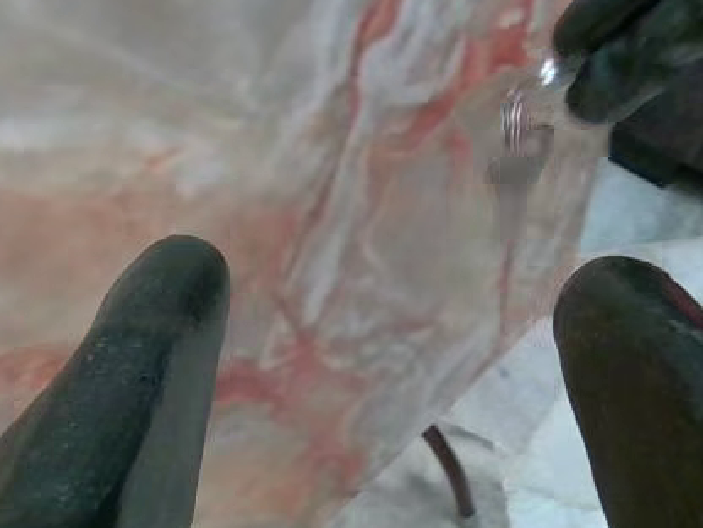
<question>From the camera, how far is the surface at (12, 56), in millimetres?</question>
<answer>around 216 millimetres</answer>
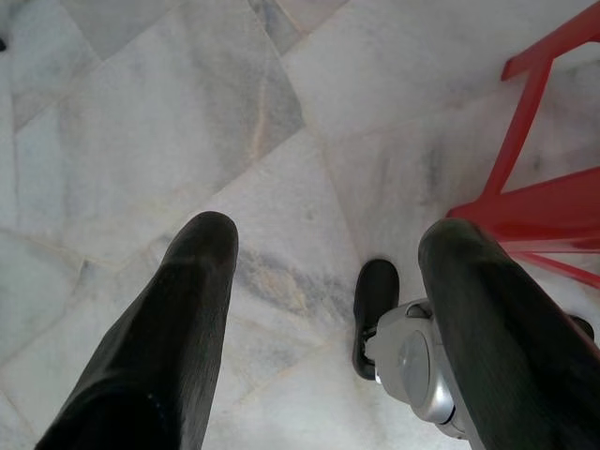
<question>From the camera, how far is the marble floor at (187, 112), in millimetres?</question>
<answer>around 666 millimetres</answer>
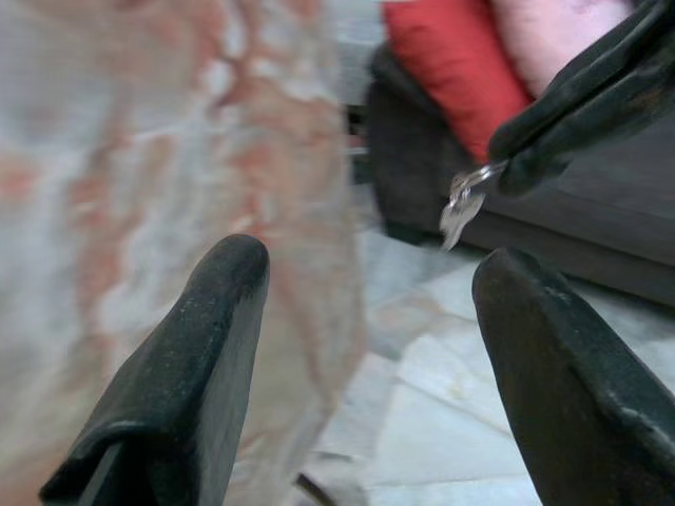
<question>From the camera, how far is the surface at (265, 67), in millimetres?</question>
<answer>around 316 millimetres</answer>
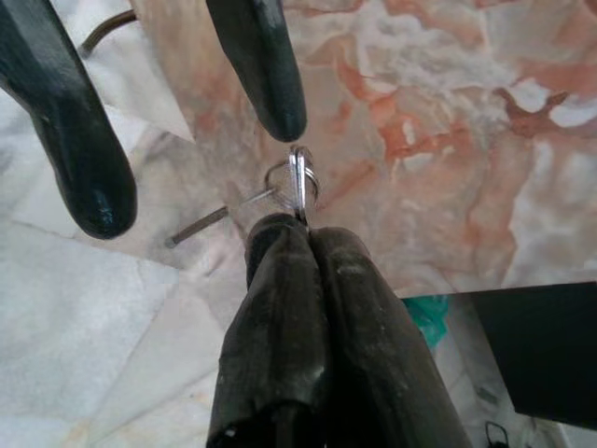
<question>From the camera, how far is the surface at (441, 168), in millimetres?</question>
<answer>around 365 millimetres</answer>
